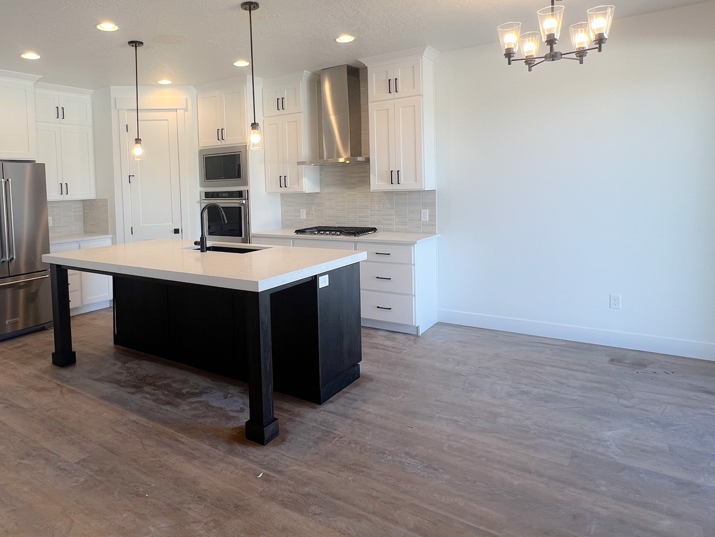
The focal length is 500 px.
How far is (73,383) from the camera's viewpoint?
3.45 m

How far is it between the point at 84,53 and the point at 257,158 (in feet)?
6.99

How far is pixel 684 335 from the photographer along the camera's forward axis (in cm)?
442

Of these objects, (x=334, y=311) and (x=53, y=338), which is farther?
(x=53, y=338)

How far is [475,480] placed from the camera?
2598mm

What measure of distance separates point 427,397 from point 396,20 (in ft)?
8.91

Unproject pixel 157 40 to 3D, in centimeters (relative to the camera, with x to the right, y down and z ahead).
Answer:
(-162, -185, 365)

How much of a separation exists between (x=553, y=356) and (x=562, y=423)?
122 cm

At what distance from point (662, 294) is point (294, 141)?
3.51 meters

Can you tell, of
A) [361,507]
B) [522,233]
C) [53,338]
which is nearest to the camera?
[361,507]

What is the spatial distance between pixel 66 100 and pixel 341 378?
4445 mm

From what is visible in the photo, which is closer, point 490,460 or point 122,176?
point 490,460

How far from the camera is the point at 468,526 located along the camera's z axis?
2271 mm

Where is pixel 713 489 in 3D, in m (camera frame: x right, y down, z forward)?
(1.54, 0.95, 2.69)

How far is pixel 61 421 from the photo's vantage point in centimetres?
291

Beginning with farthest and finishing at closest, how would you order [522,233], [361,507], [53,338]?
[522,233] → [53,338] → [361,507]

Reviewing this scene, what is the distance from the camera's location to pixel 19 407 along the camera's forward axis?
120 inches

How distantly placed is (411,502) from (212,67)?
413cm

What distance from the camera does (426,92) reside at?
4.75 meters

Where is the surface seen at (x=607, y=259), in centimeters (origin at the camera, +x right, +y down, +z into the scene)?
(198, -11, 455)

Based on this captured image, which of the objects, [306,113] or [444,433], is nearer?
[444,433]

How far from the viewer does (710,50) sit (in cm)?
398

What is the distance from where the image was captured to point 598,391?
369 centimetres
